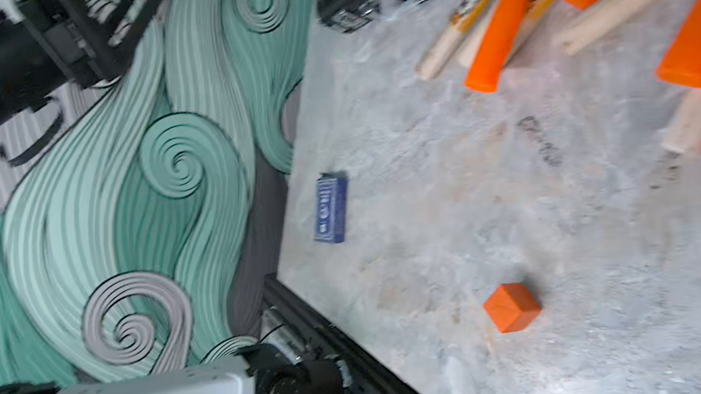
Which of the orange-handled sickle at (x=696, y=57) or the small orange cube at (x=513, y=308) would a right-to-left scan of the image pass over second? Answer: the small orange cube
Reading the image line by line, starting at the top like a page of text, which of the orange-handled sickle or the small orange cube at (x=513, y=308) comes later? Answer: the small orange cube
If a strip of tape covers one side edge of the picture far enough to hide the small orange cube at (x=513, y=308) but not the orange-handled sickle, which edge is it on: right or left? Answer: left
